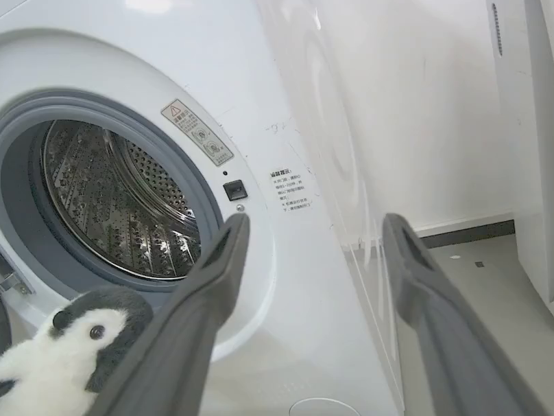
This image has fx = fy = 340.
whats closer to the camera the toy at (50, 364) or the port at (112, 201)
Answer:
The toy is closest.
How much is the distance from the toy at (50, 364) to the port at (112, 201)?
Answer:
That's roughly 37.2 centimetres.
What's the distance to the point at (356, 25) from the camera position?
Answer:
72.0 centimetres, roughly.
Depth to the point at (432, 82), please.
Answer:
73.1 centimetres.
